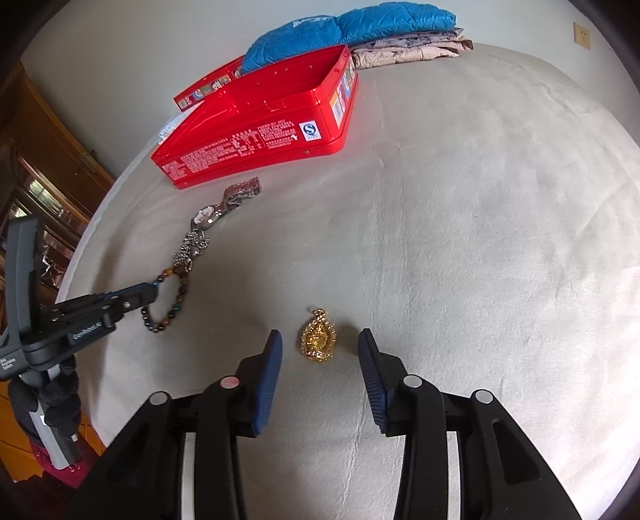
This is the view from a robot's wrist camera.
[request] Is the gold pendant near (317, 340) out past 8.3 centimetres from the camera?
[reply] yes
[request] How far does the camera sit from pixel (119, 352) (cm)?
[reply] 19.0
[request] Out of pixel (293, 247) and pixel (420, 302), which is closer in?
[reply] pixel (420, 302)
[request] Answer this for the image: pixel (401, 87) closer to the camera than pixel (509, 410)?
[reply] no
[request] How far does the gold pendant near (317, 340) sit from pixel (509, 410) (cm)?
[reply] 11.5
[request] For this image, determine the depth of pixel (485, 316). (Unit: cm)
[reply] 10.9
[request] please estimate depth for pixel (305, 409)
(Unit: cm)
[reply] 11.8
